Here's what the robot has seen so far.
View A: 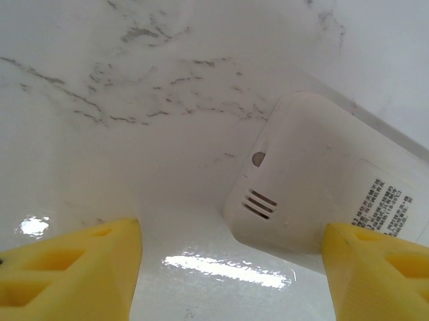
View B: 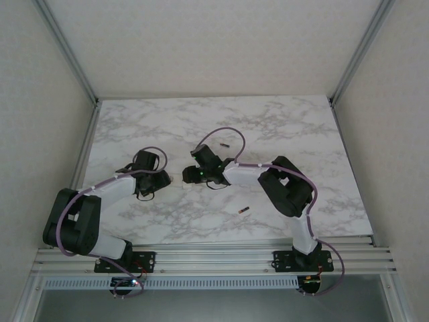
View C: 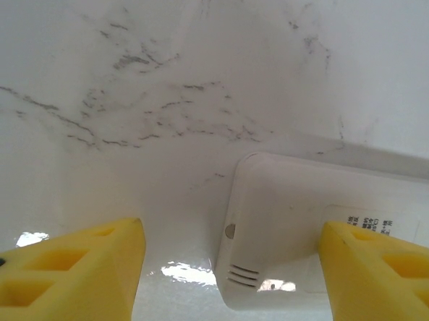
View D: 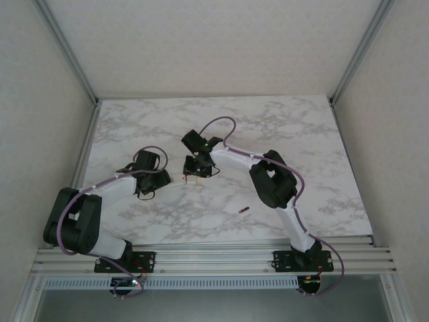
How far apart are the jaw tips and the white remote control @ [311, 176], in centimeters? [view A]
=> About 3.2 cm
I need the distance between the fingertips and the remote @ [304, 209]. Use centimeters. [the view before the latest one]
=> About 2.5 cm
